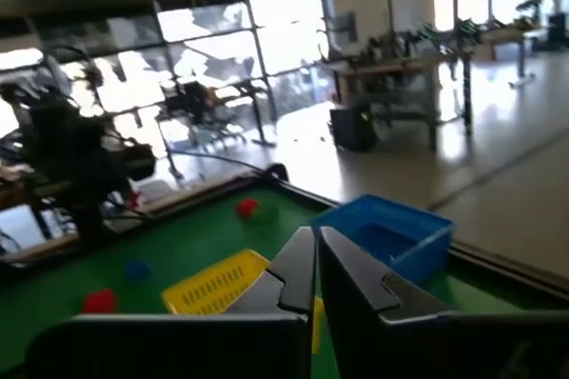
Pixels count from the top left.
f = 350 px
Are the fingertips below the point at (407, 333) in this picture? No.
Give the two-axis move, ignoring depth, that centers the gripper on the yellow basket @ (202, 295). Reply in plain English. 10.7 centimeters to the left and 18.2 centimeters down.
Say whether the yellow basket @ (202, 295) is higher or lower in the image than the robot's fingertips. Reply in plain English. In the image, the yellow basket @ (202, 295) appears lower than the robot's fingertips.
